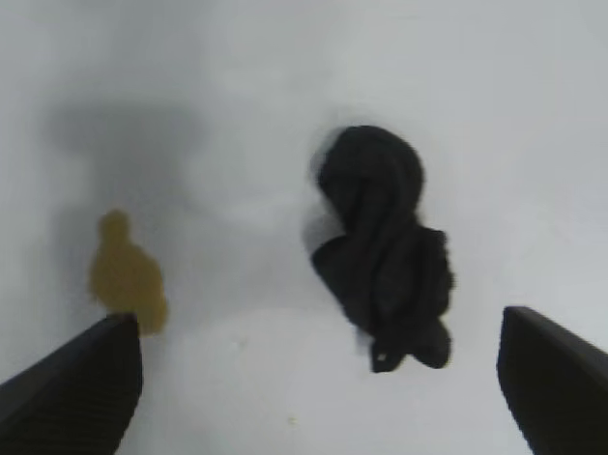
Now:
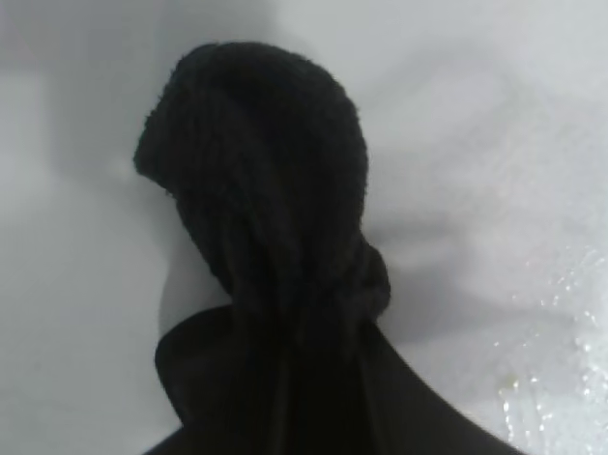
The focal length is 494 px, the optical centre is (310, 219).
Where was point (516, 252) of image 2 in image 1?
[236, 283]
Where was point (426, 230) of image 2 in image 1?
[199, 282]
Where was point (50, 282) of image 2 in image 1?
[42, 342]
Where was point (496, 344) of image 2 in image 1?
[236, 324]
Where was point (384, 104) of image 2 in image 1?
[172, 233]
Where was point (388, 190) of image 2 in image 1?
[180, 268]
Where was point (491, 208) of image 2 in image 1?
[222, 267]
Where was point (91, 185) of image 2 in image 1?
[55, 293]
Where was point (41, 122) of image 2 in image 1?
[30, 270]
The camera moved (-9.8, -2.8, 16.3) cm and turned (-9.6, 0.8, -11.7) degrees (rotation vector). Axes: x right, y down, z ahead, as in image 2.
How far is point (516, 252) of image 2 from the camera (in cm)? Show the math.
In image 1: (236, 283)
Lens distortion: small
Corrected for the turn = (236, 283) rotated by (9.6, -0.8, 11.7) degrees = (226, 184)
Parallax in x = 226 − 516 = -290 px
Pixels from centre = 226 − 310 = -84 px
Depth = (focal length × move right − pixels from centre × move ahead) ÷ parallax = (494 × (-9.8) − (-84) × 16.3) ÷ (-290) = (-4841.2 − (-1369.2)) ÷ (-290) = -3472 ÷ (-290) = 12.0 cm
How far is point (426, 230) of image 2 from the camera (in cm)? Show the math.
In image 1: (199, 282)
Lens distortion: small
Corrected for the turn = (199, 282) rotated by (9.6, -0.8, 11.7) degrees = (190, 175)
Parallax in x = 190 − 426 = -236 px
Pixels from centre = 190 − 310 = -120 px
Depth = (focal length × move right − pixels from centre × move ahead) ÷ parallax = (494 × (-9.8) − (-120) × 16.3) ÷ (-236) = (-4841.2 − (-1956)) ÷ (-236) = -2885.2 ÷ (-236) = 12.2 cm
